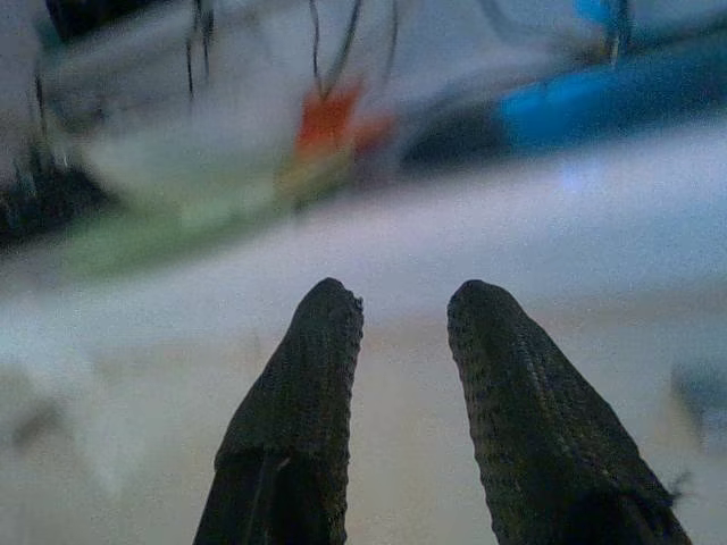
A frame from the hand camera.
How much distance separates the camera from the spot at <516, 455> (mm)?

Approximately 65 millimetres.

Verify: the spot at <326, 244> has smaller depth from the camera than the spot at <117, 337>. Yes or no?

Yes

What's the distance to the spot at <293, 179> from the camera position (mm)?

About 285 millimetres from the camera.

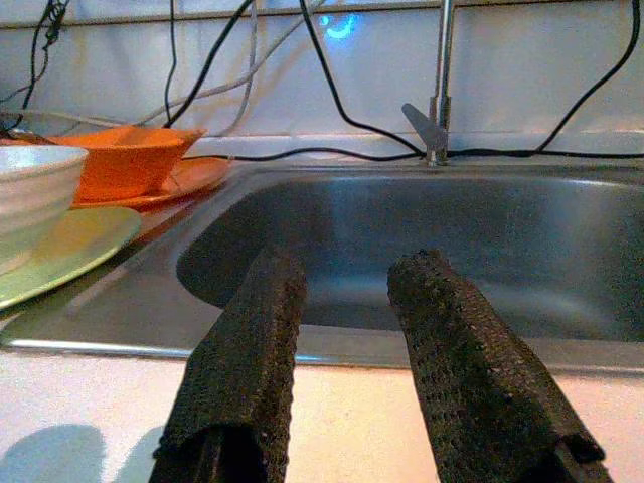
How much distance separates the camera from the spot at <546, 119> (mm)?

Approximately 546 millimetres.

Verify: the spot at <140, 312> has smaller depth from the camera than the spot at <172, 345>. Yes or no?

No

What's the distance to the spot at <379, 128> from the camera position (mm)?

About 571 millimetres from the camera.

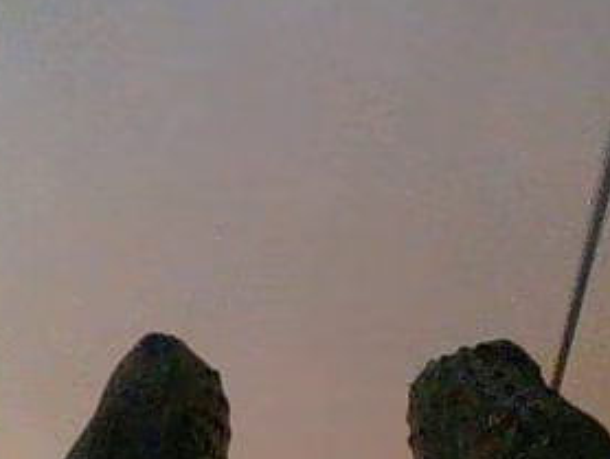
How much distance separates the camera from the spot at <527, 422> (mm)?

Approximately 79 millimetres.

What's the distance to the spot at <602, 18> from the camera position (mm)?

About 284 millimetres from the camera.

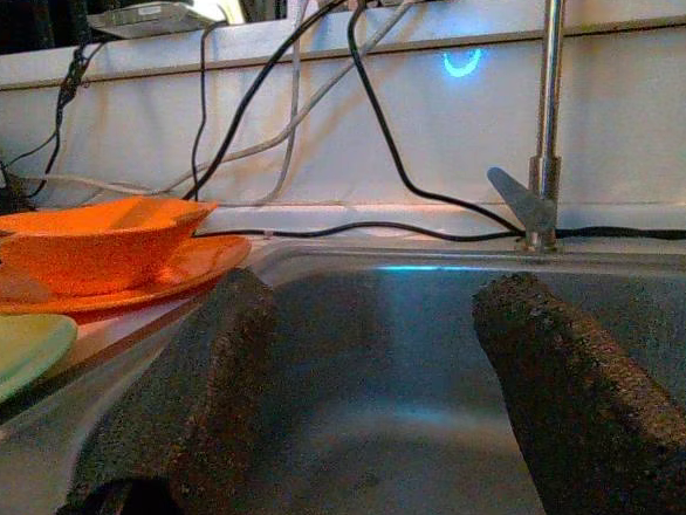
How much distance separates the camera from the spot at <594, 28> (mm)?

Approximately 412 millimetres.

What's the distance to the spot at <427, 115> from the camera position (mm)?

About 470 millimetres from the camera.

